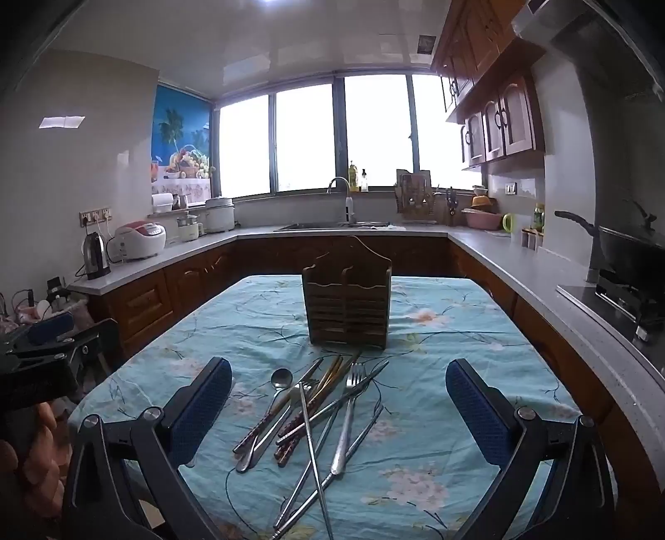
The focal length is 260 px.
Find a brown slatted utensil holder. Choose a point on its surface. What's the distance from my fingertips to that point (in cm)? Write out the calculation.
Where the fingertips would meet: pixel (339, 355), depth: about 12.9 cm
Brown slatted utensil holder: pixel (347, 283), depth: about 42.4 cm
Forward = object depth - fingertip depth = 42.4 - 12.9 = 29.5 cm
Right of the fingertips: about 1.6 cm
Down from the fingertips: about -3.8 cm
Straight-line distance = sqrt(forward^2 + right^2 + down^2) = sqrt(29.5^2 + 1.6^2 + (-3.8)^2) = 29.8 cm
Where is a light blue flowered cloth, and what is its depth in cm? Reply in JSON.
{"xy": [419, 473], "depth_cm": 19.9}
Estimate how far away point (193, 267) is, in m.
1.306
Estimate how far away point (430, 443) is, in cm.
23.6
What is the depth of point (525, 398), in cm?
25.9
